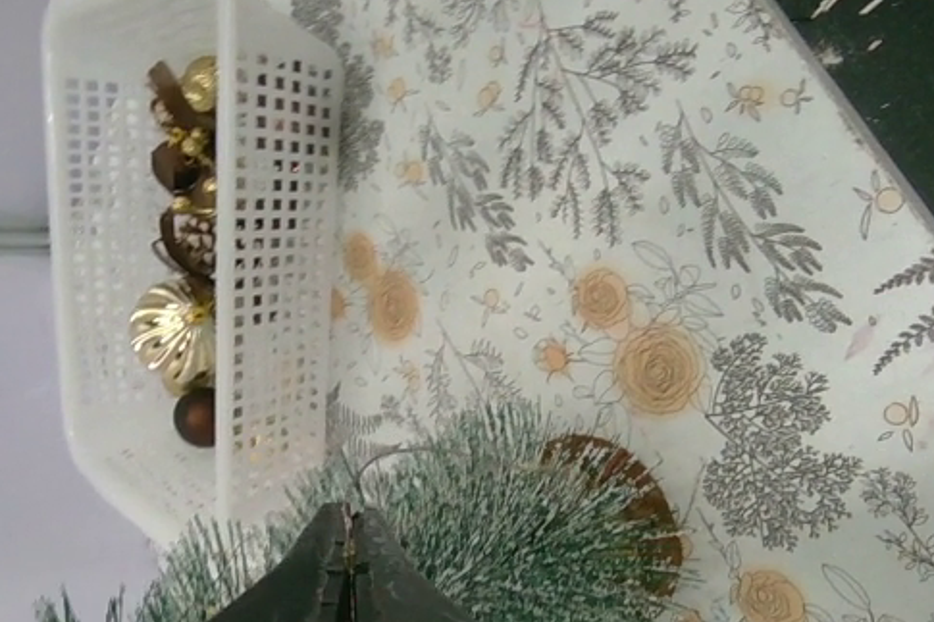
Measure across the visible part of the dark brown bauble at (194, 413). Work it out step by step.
True size ~ 4.2 cm
Edge pixels: (194, 389), (194, 445)
Apparent size = 445 - 389 = 56 px
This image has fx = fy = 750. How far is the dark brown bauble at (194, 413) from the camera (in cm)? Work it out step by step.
Depth = focal length * true size / apparent size = 750 * 4.2 / 56 = 56.2 cm
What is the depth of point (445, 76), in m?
0.392
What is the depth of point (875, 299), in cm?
26.0
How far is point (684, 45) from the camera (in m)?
0.297
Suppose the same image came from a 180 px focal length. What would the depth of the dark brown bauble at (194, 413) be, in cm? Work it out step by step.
Depth = focal length * true size / apparent size = 180 * 4.2 / 56 = 13.5 cm
